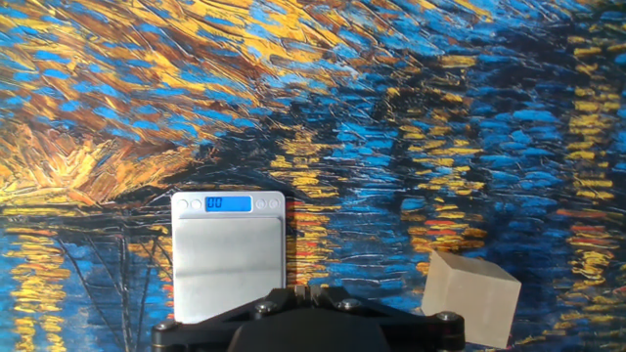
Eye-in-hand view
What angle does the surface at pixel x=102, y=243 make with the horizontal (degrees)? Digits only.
0
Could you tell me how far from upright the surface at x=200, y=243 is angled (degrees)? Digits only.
88
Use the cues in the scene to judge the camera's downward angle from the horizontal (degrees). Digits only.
85
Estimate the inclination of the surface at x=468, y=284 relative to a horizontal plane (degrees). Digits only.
3
